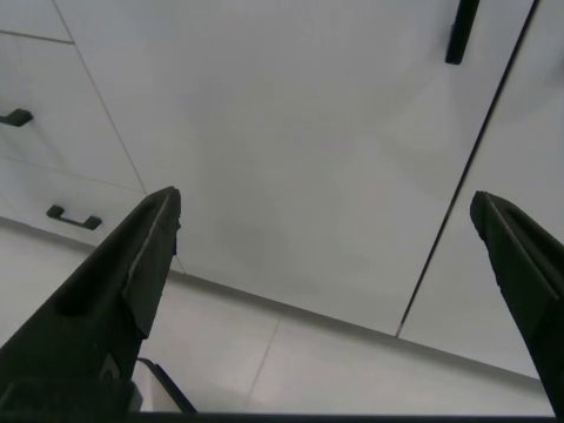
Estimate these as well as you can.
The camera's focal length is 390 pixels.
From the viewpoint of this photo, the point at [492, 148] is 32 centimeters away.
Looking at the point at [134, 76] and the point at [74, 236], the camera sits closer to the point at [134, 76].
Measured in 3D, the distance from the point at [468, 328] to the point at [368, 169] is 34 centimeters.
